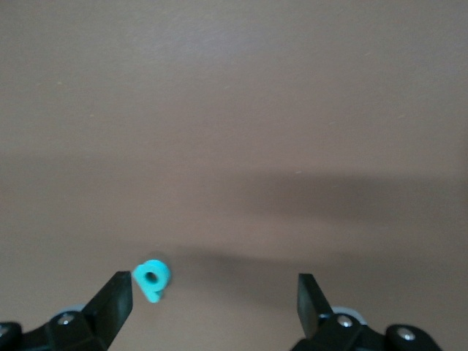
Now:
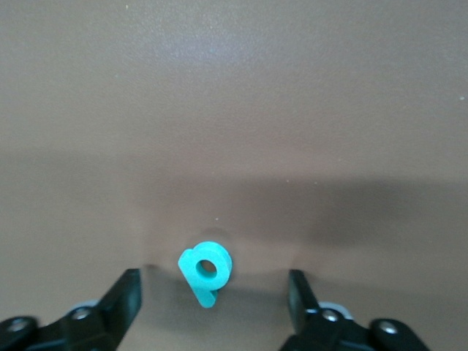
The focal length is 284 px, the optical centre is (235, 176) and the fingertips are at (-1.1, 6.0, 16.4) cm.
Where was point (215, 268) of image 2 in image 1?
[157, 277]
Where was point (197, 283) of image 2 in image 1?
[145, 286]
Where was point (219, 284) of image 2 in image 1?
[160, 288]
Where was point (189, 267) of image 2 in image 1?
[139, 276]
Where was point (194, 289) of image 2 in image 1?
[143, 290]
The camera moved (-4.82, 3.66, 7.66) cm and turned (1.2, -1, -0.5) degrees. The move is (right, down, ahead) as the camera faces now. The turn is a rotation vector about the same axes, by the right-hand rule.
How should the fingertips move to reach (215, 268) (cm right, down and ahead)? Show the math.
In image 1: (157, 277)
Lens distortion: small
Corrected for the turn = (157, 277) rotated by (-1.2, 1, 0.5) degrees = (161, 283)
Parallax in x = 161 - 215 = -54 px
Pixels from centre = 161 - 235 = -74 px
Depth = (focal length * move right - pixels from centre * move ahead) / parallax = (284 * (-4.82) - (-74) * 7.66) / (-54) = (-1368.88 - (-566.84)) / (-54) = -802.04 / (-54) = 14.9 cm
Right of the camera = (x - centre x) * depth / focal length = (215 - 235) * 14.9 / 284 = -1.0 cm
Down from the camera = (y - centre y) * depth / focal length = (268 - 176) * 14.9 / 284 = 4.8 cm
Offset = (right, down, depth) - fingertips = (-1.0, 4.8, 14.9) - (-1.1, 6.0, 16.4) = (0.1, -1.2, -1.5) cm
If I closed now, would that point be between the fingertips? maybe
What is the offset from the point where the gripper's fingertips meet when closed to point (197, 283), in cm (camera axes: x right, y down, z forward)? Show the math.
In image 1: (145, 286)
Lens distortion: small
Corrected for the turn = (145, 286) rotated by (-1.2, 1, 0.5) degrees = (149, 292)
Parallax in x = 149 - 197 = -48 px
Pixels from centre = 149 - 235 = -86 px
Depth = (focal length * move right - pixels from centre * move ahead) / parallax = (284 * (-4.82) - (-86) * 7.66) / (-48) = (-1368.88 - (-658.76)) / (-48) = -710.12 / (-48) = 14.8 cm
Right of the camera = (x - centre x) * depth / focal length = (197 - 235) * 14.8 / 284 = -2.0 cm
Down from the camera = (y - centre y) * depth / focal length = (283 - 176) * 14.8 / 284 = 5.6 cm
Offset = (right, down, depth) - fingertips = (-2.0, 5.6, 14.8) - (-1.1, 6.0, 16.4) = (-0.9, -0.4, -1.6) cm
If I closed now, would that point be between the fingertips? yes
